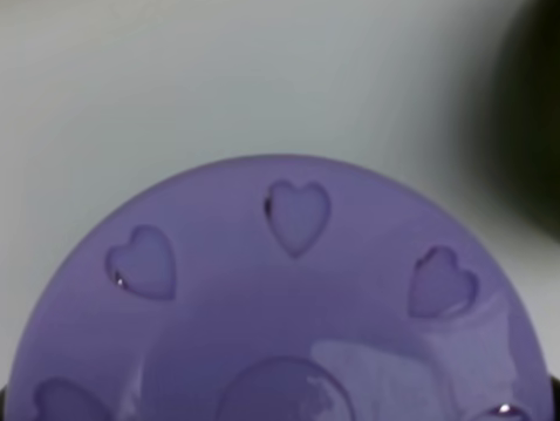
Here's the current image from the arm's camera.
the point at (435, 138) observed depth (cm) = 19
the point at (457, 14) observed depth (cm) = 19
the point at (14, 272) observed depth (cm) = 18
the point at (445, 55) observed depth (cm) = 19
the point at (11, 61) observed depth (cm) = 18
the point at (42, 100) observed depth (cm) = 18
